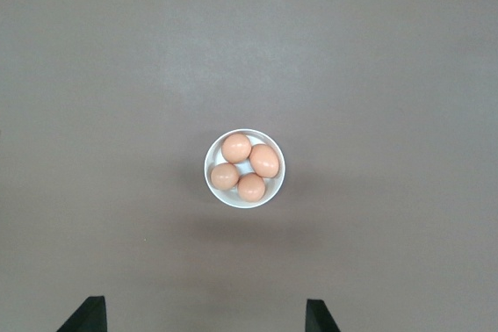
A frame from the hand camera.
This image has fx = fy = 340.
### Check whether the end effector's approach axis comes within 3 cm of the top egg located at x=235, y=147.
Nope.

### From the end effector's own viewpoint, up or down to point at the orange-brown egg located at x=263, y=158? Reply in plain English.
To point straight at the orange-brown egg located at x=263, y=158, the robot's hand shifts in its camera picture up.

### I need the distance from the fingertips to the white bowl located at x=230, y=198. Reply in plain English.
The separation between the fingertips and the white bowl measures 36.1 cm.

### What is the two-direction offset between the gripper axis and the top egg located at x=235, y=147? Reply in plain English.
In the gripper frame, pointing the fingers straight at the top egg located at x=235, y=147 calls for a shift of 2.0 cm right and 7.0 cm up.

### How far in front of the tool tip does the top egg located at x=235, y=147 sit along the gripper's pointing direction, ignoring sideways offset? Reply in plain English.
The top egg located at x=235, y=147 lies ahead of the gripper tips, along the gripper axis, by 34.4 cm.

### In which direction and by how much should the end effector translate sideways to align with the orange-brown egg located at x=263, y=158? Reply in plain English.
The sideways correction needed to align the end effector with the orange-brown egg located at x=263, y=158 is 6.1 cm right.

